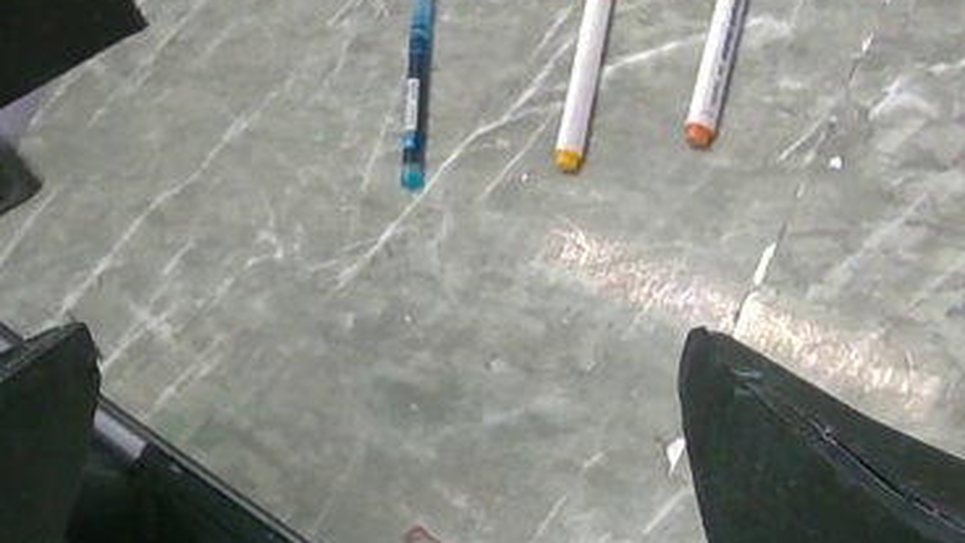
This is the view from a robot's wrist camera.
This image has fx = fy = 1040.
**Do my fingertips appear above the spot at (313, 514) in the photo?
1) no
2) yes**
2) yes

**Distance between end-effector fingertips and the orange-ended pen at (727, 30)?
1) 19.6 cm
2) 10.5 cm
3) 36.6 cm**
3) 36.6 cm

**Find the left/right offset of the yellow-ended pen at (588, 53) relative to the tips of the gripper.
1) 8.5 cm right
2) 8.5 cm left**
1) 8.5 cm right

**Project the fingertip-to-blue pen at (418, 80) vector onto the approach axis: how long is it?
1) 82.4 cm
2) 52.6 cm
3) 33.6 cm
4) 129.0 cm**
3) 33.6 cm

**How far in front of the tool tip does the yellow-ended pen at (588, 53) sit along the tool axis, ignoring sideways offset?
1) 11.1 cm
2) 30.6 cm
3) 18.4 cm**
2) 30.6 cm

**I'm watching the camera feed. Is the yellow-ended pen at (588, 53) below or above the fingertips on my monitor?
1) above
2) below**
1) above

